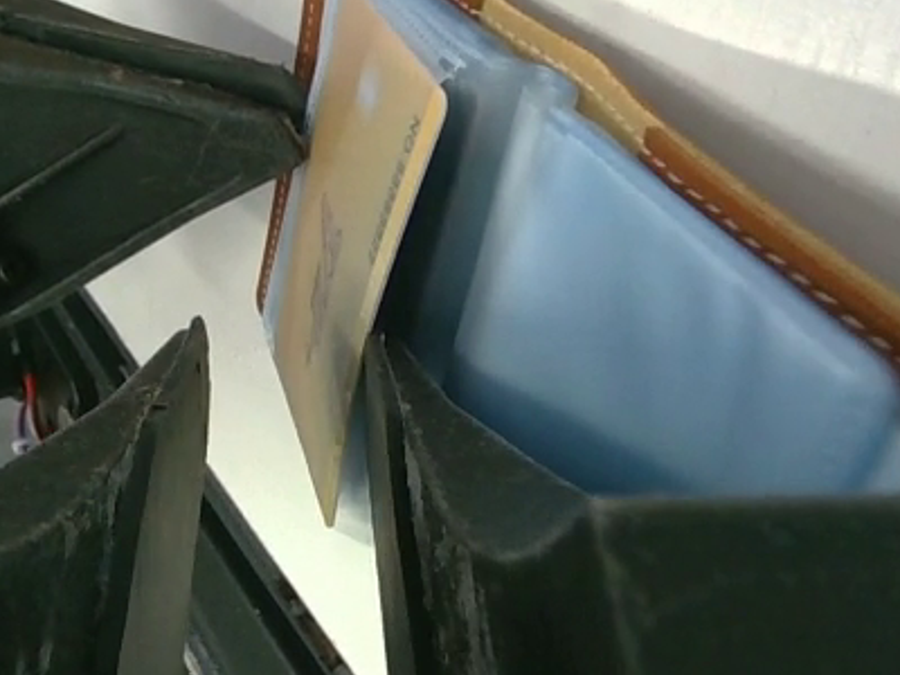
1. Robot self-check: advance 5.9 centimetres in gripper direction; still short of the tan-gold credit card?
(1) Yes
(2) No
(2)
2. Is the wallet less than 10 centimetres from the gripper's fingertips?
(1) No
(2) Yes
(2)
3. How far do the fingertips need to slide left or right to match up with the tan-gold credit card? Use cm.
right: 1.5 centimetres
